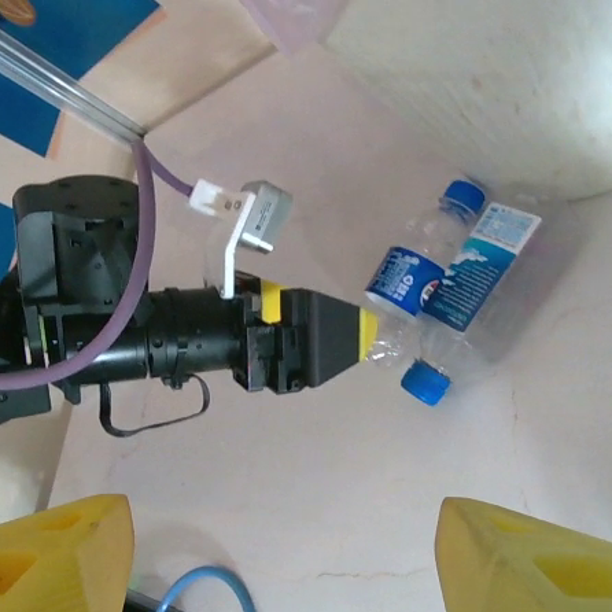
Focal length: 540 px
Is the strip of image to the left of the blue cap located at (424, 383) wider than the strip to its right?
yes
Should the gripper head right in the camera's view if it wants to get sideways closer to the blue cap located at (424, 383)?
yes
